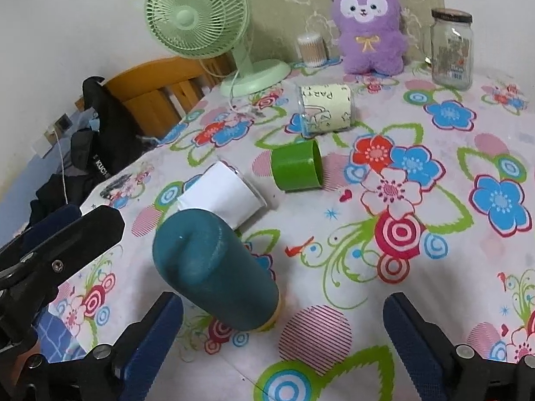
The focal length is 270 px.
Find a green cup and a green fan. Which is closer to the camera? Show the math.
Green cup: pixel (297, 168), depth ≈ 26.9 cm
Green fan: pixel (198, 9), depth ≈ 34.0 cm
Comparison: 26.9 < 34.0
Answer: green cup
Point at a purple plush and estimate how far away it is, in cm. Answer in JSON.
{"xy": [365, 5], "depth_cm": 35.3}
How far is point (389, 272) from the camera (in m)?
0.21
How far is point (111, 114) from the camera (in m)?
0.80
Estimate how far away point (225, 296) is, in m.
0.16
